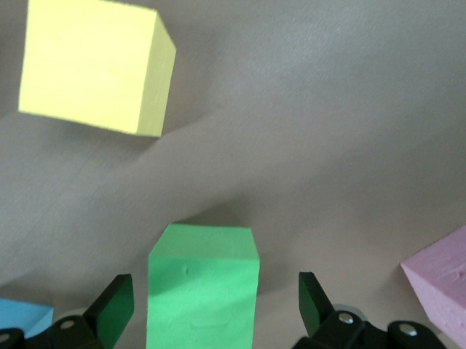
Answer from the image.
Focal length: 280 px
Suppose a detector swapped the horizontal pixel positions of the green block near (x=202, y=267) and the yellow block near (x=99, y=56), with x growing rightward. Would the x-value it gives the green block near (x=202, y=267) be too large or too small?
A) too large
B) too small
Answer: B
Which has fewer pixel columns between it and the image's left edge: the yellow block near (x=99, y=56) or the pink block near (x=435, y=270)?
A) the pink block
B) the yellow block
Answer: B
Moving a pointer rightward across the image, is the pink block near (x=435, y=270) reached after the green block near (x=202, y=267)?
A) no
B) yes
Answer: B
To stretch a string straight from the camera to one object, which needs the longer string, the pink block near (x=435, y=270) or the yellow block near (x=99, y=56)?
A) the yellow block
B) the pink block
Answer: B
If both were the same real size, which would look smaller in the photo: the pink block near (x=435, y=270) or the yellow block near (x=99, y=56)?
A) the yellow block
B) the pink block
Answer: B
